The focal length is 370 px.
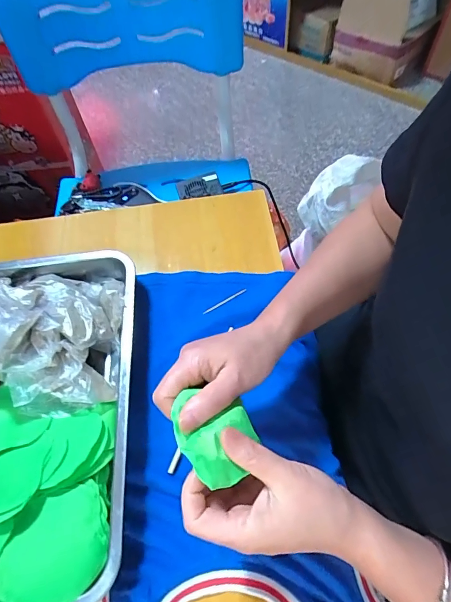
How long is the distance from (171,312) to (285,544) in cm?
28.0

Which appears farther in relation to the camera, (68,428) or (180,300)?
(180,300)

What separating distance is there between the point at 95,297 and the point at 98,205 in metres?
0.298

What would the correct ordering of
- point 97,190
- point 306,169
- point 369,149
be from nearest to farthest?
point 97,190 < point 306,169 < point 369,149

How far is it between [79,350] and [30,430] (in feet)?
0.301

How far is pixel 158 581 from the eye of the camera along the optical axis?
1.025 ft

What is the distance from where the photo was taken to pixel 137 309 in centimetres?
44.8

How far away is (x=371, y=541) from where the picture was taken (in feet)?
0.777

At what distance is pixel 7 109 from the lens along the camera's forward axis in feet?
3.102

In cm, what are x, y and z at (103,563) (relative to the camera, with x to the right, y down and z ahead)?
(-9.9, 21.3, 30.1)

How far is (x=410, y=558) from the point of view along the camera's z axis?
236mm

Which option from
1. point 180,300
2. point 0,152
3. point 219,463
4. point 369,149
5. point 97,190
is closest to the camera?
point 219,463

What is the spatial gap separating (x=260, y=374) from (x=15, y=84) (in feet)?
3.362

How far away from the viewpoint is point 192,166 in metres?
0.773

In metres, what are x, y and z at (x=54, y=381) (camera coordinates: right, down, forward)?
(-0.178, 0.084, 0.386)

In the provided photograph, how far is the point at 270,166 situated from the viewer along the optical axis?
1601mm

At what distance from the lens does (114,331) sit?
1.413ft

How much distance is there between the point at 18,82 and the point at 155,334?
0.859 meters

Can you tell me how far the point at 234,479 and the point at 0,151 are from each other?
3.720 feet

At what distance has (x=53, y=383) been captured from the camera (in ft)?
1.265

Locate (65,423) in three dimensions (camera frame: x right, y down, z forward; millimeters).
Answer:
(-164, 126, 380)

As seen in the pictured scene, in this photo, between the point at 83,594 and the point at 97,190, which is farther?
the point at 97,190
